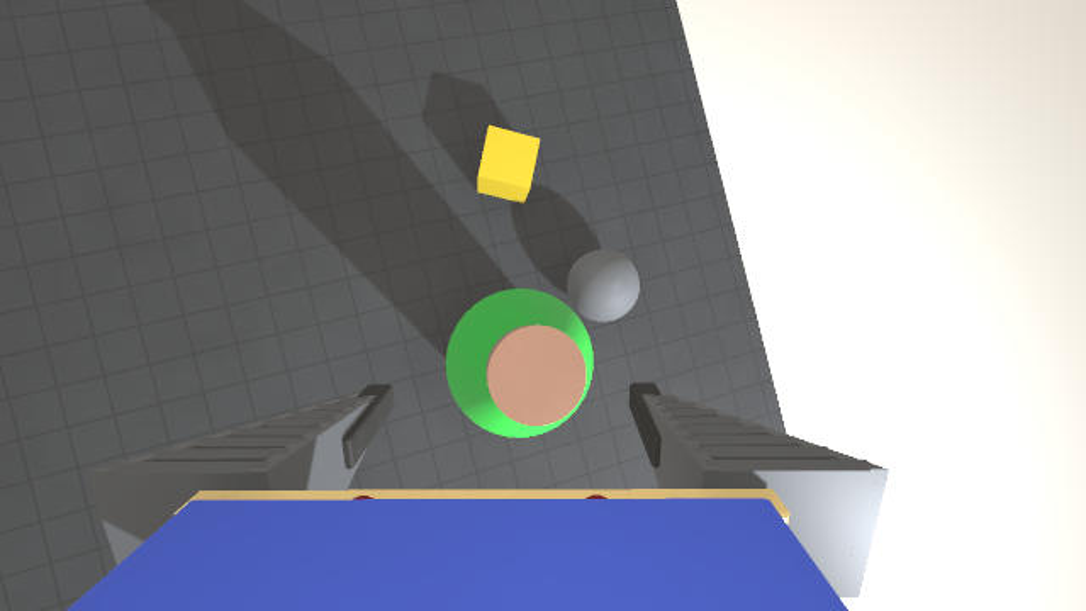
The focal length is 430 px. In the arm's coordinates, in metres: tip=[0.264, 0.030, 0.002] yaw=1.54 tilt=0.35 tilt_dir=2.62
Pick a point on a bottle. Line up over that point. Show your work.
Bottle: pixel (521, 364)
Spot straight below the gripper: (508, 391)
Offset right in the picture ≈ 0.004 m
Offset up in the picture ≈ 0.007 m
Picture right, in the arm's axes = (cos(yaw), sin(yaw)) = (cos(1.54), sin(1.54)) = (0.031, 1.000)
Picture up, in the arm's axes = (-sin(yaw), cos(yaw)) = (-1.000, 0.031)
Move = offset right * picture right + offset up * picture up = 0.004 * (0.031, 1.000) + 0.007 * (-1.000, 0.031) = (-0.007, 0.004) m
New position = tip + move = (0.264, 0.030) + (-0.007, 0.004) = (0.257, 0.034) m
Length of the move = sqrt((-0.007)^2 + 0.004^2) = 0.008 m
Lined up before moving (within 0.02 m)? 0.008 < 0.02, so yes
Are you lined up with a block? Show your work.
Block: pixel (508, 163)
Spot straight below the gripper: (508, 391)
Offset right in the picture ≈ 0.009 m
Offset up in the picture ≈ 0.109 m
Picture right, in the arm's axes = (cos(yaw), sin(yaw)) = (cos(1.54), sin(1.54)) = (0.031, 1.000)
Picture up, in the arm's axes = (-sin(yaw), cos(yaw)) = (-1.000, 0.031)
Move = offset right * picture right + offset up * picture up = 0.009 * (0.031, 1.000) + 0.109 * (-1.000, 0.031) = (-0.109, 0.012) m
New position = tip + move = (0.264, 0.030) + (-0.109, 0.012) = (0.155, 0.042) m
Length of the move = sqrt((-0.109)^2 + 0.012^2) = 0.110 m
Lined up (within 0.02 m)? 0.110 >= 0.02, so no
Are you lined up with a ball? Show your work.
Ball: pixel (603, 285)
Spot straight below the gripper: (508, 391)
Offset right in the picture ≈ 0.060 m
Offset up in the picture ≈ 0.040 m
Picture right, in the arm's axes = (cos(yaw), sin(yaw)) = (cos(1.54), sin(1.54)) = (0.031, 1.000)
Picture up, in the arm's axes = (-sin(yaw), cos(yaw)) = (-1.000, 0.031)
Move = offset right * picture right + offset up * picture up = 0.060 * (0.031, 1.000) + 0.040 * (-1.000, 0.031) = (-0.038, 0.061) m
New position = tip + move = (0.264, 0.030) + (-0.038, 0.061) = (0.226, 0.091) m
Length of the move = sqrt((-0.038)^2 + 0.061^2) = 0.072 m
Lined up (within 0.02 m)? 0.072 >= 0.02, so no
